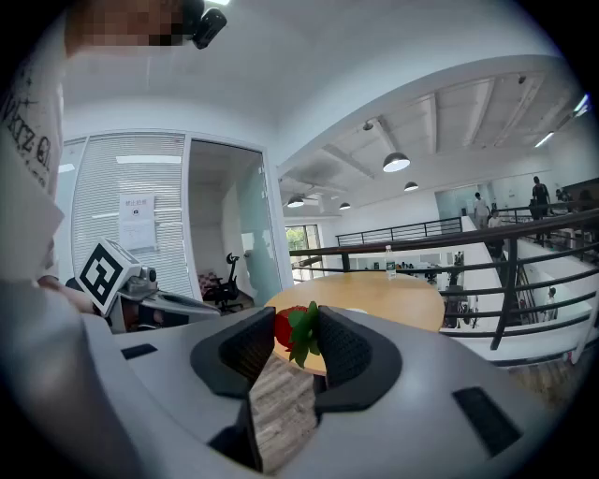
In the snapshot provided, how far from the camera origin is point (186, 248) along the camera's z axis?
1037mm

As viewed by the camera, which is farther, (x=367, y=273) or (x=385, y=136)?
(x=385, y=136)

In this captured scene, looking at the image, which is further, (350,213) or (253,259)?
(350,213)

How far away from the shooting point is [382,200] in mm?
6149

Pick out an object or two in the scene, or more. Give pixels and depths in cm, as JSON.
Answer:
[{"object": "strawberry", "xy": [284, 326], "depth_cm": 9.7}]

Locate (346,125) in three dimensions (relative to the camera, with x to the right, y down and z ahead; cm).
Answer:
(49.7, -114.0, 119.3)

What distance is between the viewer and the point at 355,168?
16.764 ft

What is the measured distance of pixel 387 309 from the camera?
21.13 inches

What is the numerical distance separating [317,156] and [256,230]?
343.4 centimetres

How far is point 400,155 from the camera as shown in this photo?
2.040 meters

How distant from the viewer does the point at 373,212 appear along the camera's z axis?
6.508 meters

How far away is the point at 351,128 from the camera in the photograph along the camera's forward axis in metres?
1.234

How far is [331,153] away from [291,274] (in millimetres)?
3851

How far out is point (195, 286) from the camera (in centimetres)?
103.5

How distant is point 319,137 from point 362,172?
4.986 meters

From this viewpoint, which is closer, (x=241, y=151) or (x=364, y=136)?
(x=241, y=151)

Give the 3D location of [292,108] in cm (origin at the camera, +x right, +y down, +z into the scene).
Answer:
(-8.7, -180.2, 159.1)

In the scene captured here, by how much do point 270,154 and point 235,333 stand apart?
2.133 meters
